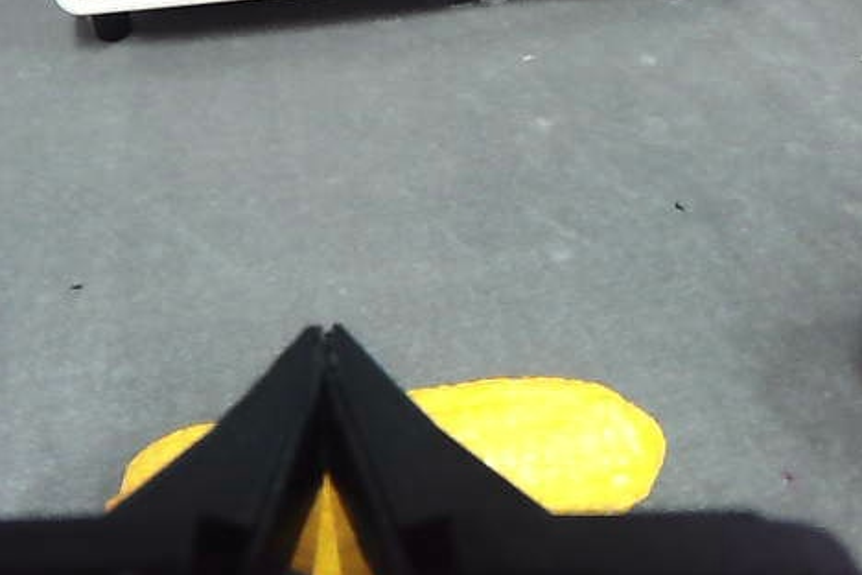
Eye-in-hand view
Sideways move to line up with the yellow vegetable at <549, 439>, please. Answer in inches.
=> From here, 2.0 inches to the right.
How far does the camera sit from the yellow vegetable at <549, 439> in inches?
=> That's 7.7 inches.
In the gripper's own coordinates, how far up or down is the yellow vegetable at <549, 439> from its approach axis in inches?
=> Go 2.1 inches down.
